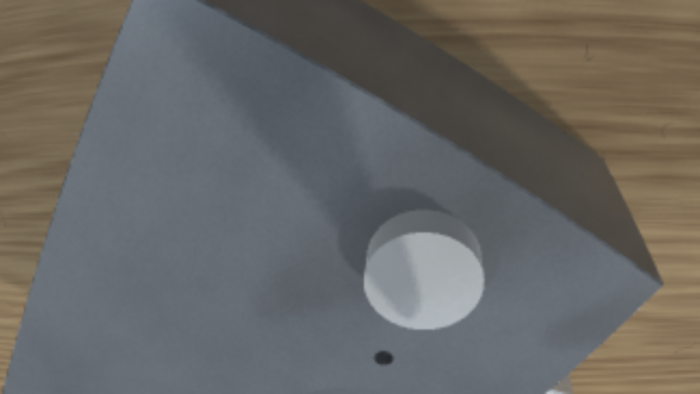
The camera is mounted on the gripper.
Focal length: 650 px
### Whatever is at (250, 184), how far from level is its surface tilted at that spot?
about 0°

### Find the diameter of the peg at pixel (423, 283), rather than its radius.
about 2.4 cm

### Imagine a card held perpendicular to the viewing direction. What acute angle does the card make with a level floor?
about 30°

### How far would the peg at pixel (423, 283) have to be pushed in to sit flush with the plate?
about 0.8 cm

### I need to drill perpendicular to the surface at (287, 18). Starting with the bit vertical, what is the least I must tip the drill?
about 90°

